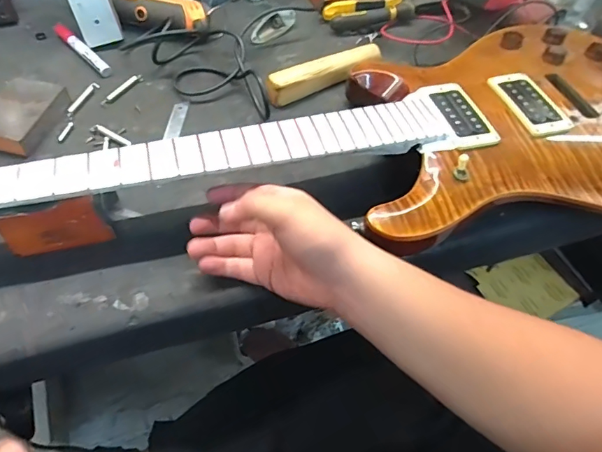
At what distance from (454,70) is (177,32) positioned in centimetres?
37.1

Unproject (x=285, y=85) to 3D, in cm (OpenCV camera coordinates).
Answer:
(-2.2, -17.4, 54.6)

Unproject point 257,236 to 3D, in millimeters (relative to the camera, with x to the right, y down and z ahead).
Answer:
(-44, 9, 428)

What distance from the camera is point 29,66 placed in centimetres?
57.5

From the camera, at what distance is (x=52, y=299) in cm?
40.3

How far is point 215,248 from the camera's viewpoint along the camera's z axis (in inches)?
16.61

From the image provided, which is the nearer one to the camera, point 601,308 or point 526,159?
point 526,159

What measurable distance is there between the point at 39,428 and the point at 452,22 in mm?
936

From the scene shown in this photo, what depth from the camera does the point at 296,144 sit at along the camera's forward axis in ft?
1.44

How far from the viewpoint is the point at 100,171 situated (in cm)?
39.8

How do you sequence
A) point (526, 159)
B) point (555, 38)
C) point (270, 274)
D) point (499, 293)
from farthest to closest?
point (499, 293) > point (555, 38) > point (526, 159) > point (270, 274)

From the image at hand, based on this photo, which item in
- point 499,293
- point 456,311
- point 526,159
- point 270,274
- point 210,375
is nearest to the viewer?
point 456,311

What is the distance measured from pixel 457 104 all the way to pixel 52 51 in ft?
1.78

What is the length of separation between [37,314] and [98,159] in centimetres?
15.0

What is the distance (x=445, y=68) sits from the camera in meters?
0.53

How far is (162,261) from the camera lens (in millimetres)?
440

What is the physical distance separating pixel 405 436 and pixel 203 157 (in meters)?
0.38

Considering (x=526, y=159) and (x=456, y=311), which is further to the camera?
(x=526, y=159)

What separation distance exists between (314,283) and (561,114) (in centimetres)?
33.5

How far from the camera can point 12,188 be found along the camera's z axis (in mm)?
380

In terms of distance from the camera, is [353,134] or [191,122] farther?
[191,122]

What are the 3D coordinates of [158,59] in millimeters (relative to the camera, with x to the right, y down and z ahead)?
(-196, -227, 586)

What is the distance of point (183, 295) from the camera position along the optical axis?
0.42m
